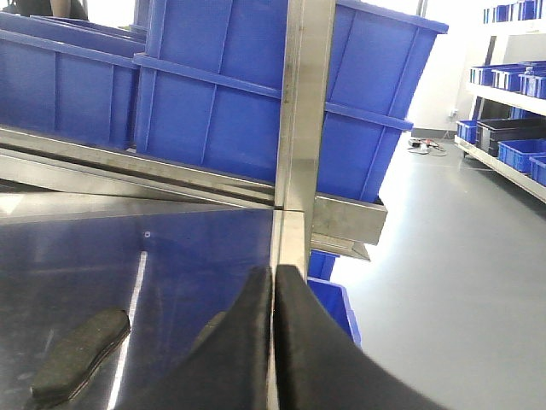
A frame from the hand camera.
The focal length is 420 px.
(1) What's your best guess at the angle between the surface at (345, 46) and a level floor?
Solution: 87°
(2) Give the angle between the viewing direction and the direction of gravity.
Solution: 68°
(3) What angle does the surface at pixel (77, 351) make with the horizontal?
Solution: 0°
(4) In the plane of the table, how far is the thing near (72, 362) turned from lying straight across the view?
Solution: 78°
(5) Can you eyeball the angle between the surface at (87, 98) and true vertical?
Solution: 6°
